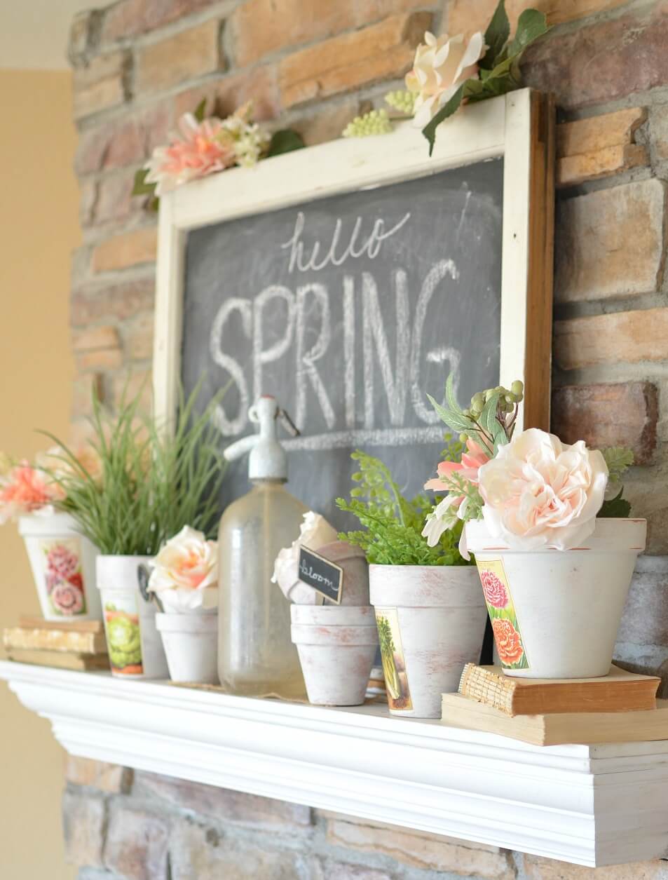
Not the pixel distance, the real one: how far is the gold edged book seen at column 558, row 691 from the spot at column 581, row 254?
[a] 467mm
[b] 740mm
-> [a] 467mm
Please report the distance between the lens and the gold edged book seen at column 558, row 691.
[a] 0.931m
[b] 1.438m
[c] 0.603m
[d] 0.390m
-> [b] 1.438m
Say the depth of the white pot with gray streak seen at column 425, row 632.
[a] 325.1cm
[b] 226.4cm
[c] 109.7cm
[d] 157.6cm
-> [d] 157.6cm
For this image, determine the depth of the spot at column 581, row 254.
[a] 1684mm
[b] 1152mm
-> [a] 1684mm
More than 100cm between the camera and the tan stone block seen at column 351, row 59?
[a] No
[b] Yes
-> [b] Yes
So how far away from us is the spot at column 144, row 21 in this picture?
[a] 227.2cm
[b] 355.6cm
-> [a] 227.2cm
